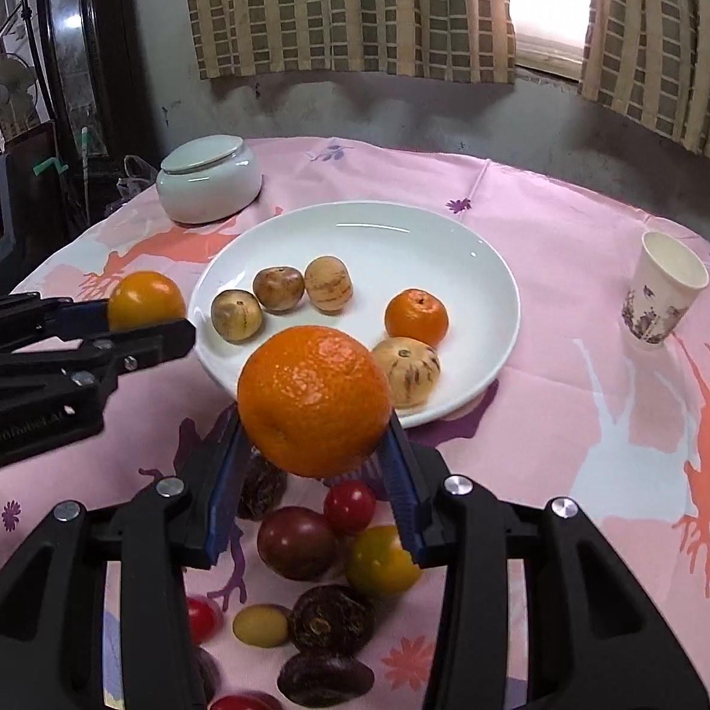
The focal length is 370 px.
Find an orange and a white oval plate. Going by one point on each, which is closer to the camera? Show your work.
Orange: pixel (312, 390), depth ≈ 9.3 cm
White oval plate: pixel (392, 247), depth ≈ 33.8 cm
Compare the depths: 9.3 < 33.8
Closer: orange
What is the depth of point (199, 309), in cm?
27.6
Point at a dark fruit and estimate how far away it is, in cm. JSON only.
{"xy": [332, 619], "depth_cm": 13.0}
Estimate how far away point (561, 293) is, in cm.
27.6
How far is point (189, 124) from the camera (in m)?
1.20
